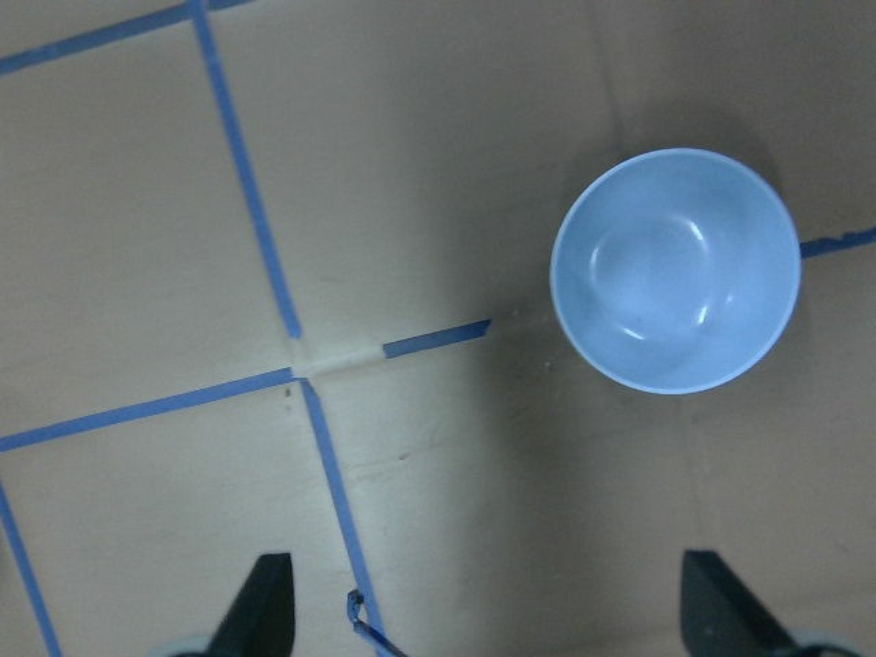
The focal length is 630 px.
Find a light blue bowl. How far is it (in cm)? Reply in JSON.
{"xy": [676, 259], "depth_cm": 39.7}
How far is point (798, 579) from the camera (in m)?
0.428
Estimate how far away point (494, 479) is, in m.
0.429
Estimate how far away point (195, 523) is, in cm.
44.4
